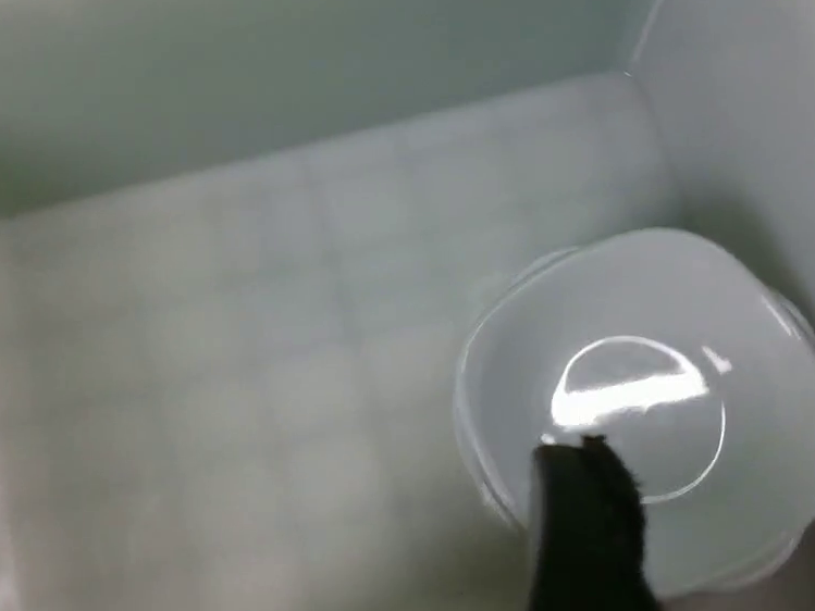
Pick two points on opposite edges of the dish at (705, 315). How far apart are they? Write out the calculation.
True size ≈ 12.7 cm
Opposite edges: (503, 299), (807, 530)
Size in pixels = √((807 − 503)² + (530 − 299)²) = 382 px
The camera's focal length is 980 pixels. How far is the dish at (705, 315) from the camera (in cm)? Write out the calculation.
Distance from the camera = focal length × true size / size in pixels = 980 × 12.7 / 382 = 32.6 cm
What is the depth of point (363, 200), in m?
0.463
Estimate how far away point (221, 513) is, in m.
0.430
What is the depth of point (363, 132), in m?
0.474
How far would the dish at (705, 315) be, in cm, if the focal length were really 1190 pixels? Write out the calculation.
Distance from the camera = focal length × true size / size in pixels = 1190 × 12.7 / 382 = 39.6 cm
